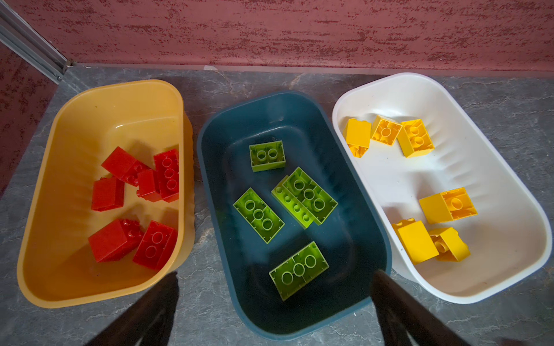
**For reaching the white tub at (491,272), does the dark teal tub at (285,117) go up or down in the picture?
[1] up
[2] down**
2

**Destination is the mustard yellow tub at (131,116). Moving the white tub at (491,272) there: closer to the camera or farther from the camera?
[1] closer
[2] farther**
2

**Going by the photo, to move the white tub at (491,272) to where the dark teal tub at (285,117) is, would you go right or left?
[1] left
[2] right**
1

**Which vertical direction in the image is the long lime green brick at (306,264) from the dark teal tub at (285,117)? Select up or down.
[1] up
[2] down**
2

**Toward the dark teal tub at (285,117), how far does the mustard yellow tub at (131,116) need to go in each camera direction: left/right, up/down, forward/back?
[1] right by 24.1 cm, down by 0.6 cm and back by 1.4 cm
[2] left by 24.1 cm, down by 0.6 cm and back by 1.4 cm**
1

